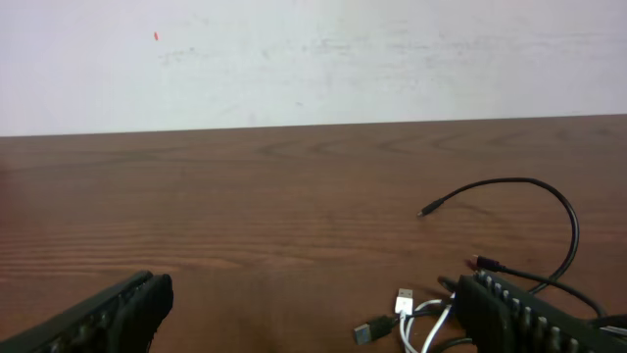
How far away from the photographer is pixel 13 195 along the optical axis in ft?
1.389

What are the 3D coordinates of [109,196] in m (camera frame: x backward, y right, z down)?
(-0.419, -0.275, 0.026)

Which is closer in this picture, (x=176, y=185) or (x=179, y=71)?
(x=176, y=185)

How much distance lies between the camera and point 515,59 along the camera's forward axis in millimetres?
563

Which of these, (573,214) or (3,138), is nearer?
(573,214)

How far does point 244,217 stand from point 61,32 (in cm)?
44.0

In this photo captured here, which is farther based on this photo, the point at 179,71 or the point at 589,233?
the point at 179,71

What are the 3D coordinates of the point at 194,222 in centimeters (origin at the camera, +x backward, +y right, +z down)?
(-37.5, -14.3, 5.3)

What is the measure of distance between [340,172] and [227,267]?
0.216m

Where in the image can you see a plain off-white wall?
(313,59)

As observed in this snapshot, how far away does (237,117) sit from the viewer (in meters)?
0.587

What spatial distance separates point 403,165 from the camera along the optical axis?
47.8 centimetres

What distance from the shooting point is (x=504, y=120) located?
0.614 meters

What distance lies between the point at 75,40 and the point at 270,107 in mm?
327

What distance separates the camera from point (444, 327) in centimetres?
25.8

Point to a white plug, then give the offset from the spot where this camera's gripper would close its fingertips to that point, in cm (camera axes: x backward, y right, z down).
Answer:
(406, 298), offset (-17.3, 7.7, 6.9)

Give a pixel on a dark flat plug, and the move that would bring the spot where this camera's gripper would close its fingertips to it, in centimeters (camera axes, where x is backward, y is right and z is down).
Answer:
(370,331), offset (-15.0, 4.3, 8.6)

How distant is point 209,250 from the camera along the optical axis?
335 millimetres

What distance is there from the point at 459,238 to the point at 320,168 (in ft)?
0.697

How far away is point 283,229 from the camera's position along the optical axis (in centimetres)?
36.1
